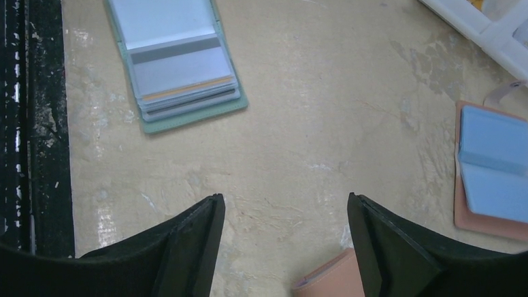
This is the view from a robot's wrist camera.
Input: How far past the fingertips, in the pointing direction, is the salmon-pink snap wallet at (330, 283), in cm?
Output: 2.2 cm.
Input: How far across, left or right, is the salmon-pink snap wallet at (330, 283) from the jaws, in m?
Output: Right: 0.038 m.
